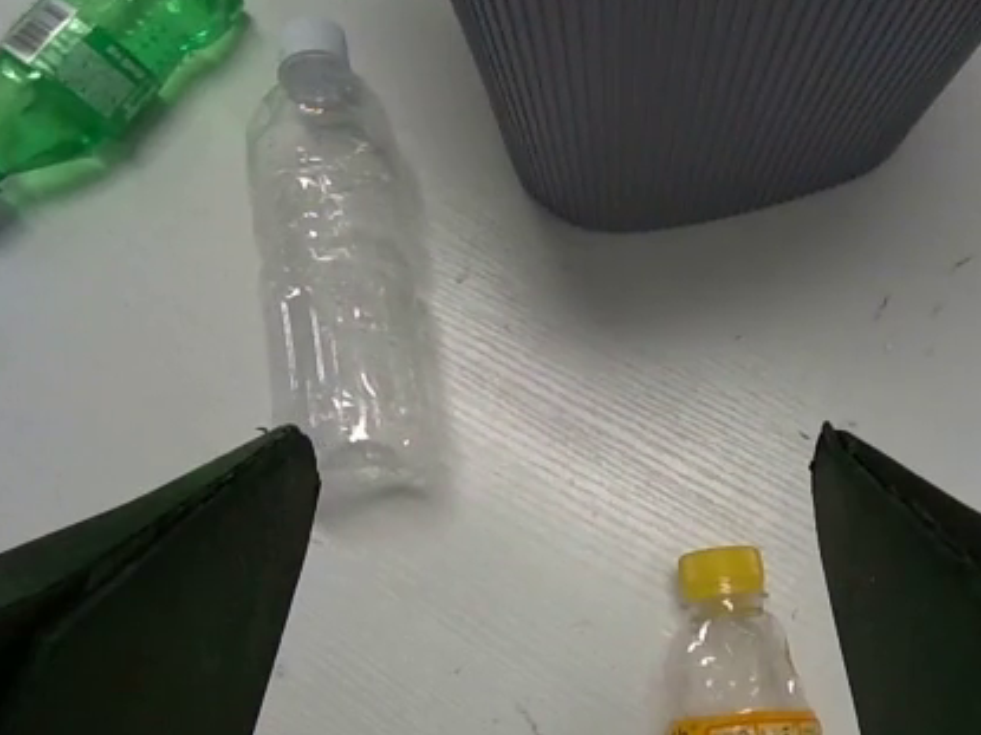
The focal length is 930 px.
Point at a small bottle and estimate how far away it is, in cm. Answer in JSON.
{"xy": [332, 192], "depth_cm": 42.1}
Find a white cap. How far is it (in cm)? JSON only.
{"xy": [306, 36], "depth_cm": 40.7}
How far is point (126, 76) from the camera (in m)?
0.406
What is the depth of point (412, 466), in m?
0.383
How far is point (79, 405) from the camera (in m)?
0.401
